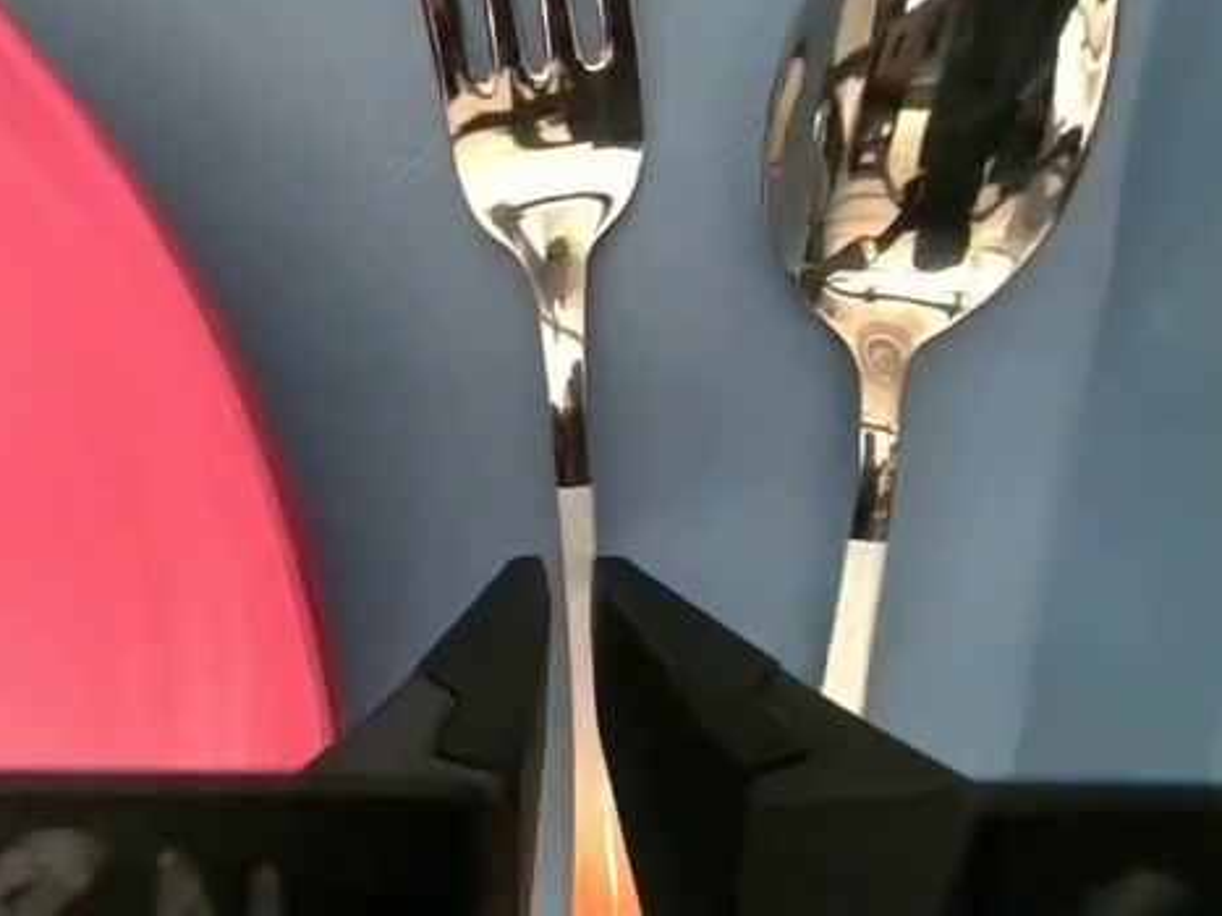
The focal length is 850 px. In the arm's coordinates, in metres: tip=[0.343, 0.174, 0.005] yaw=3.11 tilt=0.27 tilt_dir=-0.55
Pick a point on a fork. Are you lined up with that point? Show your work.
Fork: pixel (542, 184)
Going straight down, the gripper lands at: (581, 571)
Offset right in the image ≈ -0.007 m
Offset up in the image ≈ 0.051 m
Image right, in the arm's axes = (cos(yaw), sin(yaw)) = (cos(3.11), sin(3.11)) = (-1.000, 0.032)
Image up, in the arm's axes = (-sin(yaw), cos(yaw)) = (-0.032, -1.000)
Move = offset right * image right + offset up * image up = -0.007 * (-1.000, 0.032) + 0.051 * (-0.032, -1.000) = (0.005, -0.051) m
Target = tip + move = (0.343, 0.174) + (0.005, -0.051) = (0.348, 0.123) m
Distance to move = sqrt(0.005^2 + (-0.051)^2) = 0.051 m
Lined up (within 0.02 m)? 0.051 >= 0.02, so no
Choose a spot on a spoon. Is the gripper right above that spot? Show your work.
Spoon: pixel (911, 184)
Going straight down, the gripper lands at: (581, 571)
Offset right in the image ≈ 0.035 m
Offset up in the image ≈ 0.050 m
Image right, in the arm's axes = (cos(yaw), sin(yaw)) = (cos(3.11), sin(3.11)) = (-1.000, 0.032)
Image up, in the arm's axes = (-sin(yaw), cos(yaw)) = (-0.032, -1.000)
Move = offset right * image right + offset up * image up = 0.035 * (-1.000, 0.032) + 0.050 * (-0.032, -1.000) = (-0.037, -0.049) m
Target = tip + move = (0.343, 0.174) + (-0.037, -0.049) = (0.306, 0.125) m
Distance to move = sqrt((-0.037)^2 + (-0.049)^2) = 0.061 m
Lined up (within 0.02 m)? 0.061 >= 0.02, so no
